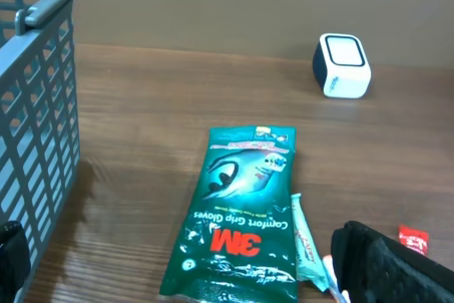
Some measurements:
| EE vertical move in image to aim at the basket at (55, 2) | Up |
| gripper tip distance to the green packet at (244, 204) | 32.9 cm |
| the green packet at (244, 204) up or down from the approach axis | Down |
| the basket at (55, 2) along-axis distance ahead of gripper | 19.9 cm |
